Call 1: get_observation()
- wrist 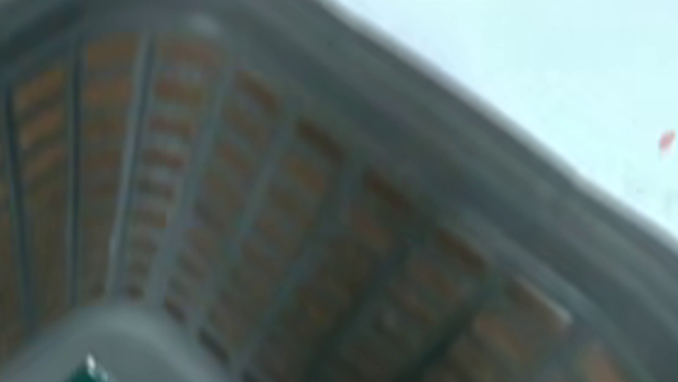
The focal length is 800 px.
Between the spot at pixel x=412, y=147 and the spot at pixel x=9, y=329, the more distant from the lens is the spot at pixel x=9, y=329.
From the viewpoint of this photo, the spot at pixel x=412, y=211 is 33 centimeters away.
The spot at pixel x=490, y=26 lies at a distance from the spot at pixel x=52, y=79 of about 31 centimeters.
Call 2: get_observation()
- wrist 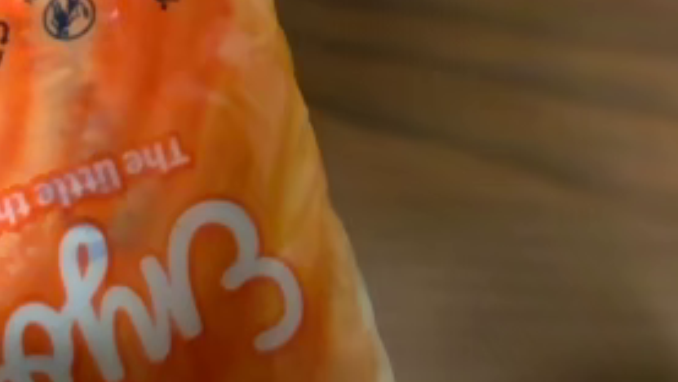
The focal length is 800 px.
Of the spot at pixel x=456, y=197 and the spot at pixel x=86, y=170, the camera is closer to the spot at pixel x=86, y=170.
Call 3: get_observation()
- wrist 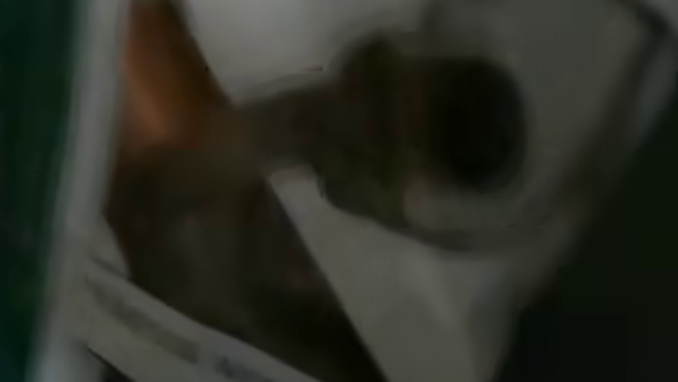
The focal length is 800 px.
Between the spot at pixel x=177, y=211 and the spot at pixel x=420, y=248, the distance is 3 centimeters.
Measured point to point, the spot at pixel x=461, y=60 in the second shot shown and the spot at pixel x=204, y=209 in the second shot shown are 14 centimeters apart.
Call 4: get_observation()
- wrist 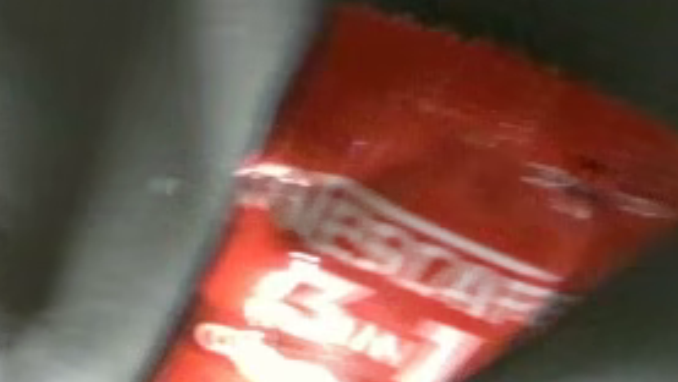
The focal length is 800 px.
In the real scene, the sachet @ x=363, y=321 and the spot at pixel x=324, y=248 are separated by 1 centimeter, point to point.
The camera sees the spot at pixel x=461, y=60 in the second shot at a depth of 19 centimeters.
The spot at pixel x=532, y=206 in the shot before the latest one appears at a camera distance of 10 centimeters.
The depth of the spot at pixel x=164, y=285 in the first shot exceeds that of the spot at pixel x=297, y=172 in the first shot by 11 centimeters.
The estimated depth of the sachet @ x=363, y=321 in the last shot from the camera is 8 centimeters.
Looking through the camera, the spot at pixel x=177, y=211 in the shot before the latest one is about 10 centimeters away.
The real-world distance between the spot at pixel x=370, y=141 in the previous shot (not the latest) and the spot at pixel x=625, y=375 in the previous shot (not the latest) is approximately 4 centimeters.
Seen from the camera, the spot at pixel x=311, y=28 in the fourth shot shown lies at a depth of 7 centimeters.
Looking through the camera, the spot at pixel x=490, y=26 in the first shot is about 54 centimeters away.
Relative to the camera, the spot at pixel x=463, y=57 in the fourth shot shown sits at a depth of 7 centimeters.
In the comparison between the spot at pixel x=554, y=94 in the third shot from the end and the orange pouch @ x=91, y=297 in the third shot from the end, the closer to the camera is the orange pouch @ x=91, y=297 in the third shot from the end.
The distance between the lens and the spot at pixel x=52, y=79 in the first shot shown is 31 centimeters.
